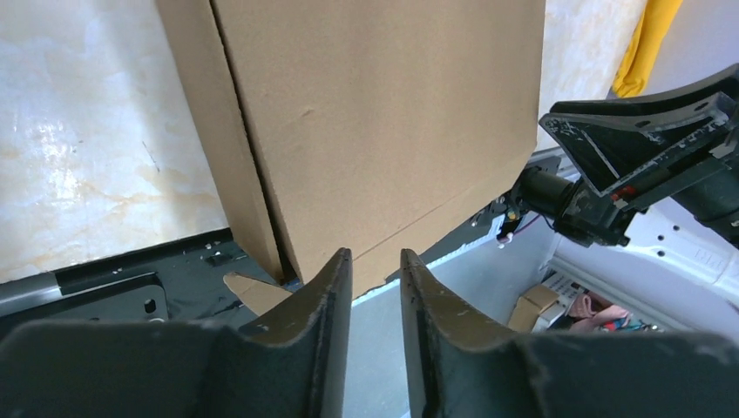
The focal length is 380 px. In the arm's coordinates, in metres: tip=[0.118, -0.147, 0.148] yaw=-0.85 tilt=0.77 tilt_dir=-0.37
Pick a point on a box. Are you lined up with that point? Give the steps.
Box: pixel (362, 100)
Going straight down, the gripper lands at: (294, 198)
Error right in the image ≈ 0.048 m
Error up in the image ≈ 0.040 m
Image right, in the arm's axes = (cos(yaw), sin(yaw)) = (cos(-0.85), sin(-0.85)) = (0.660, -0.751)
Image up, in the arm's axes = (-sin(yaw), cos(yaw)) = (0.751, 0.660)
Move = error right × image right + error up × image up = 0.048 × (0.660, -0.751) + 0.040 × (0.751, 0.660) = (0.062, -0.010) m
Target = tip + move = (0.118, -0.147) + (0.062, -0.010) = (0.180, -0.157) m
Distance to move = √(0.062² + (-0.010)²) = 0.063 m
Lined up (within 0.02 m)? 0.063 ≥ 0.02, so no
